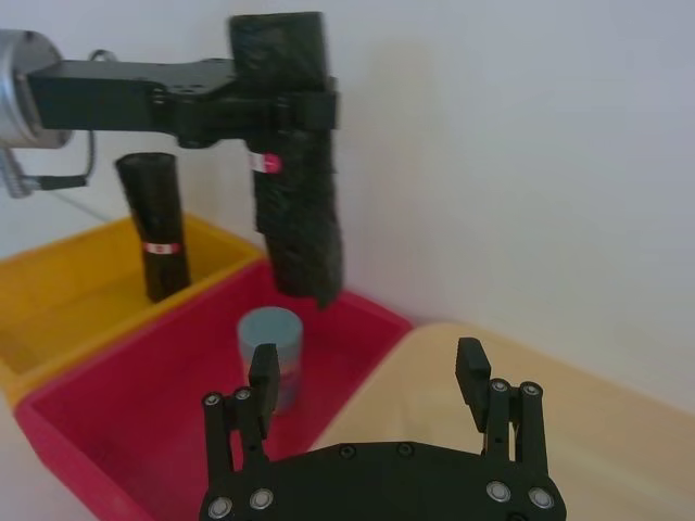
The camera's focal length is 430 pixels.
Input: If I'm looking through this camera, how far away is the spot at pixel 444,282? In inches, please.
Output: About 14.5 inches.
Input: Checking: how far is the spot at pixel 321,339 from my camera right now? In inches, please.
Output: The depth is 16.4 inches.
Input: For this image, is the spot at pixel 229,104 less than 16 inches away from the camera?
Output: yes
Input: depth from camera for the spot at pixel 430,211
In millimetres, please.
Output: Estimated at 347 millimetres.
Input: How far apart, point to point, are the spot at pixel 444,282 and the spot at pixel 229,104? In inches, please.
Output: Roughly 9.4 inches in a straight line.
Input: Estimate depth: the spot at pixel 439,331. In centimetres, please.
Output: Somewhere near 36.1 centimetres.
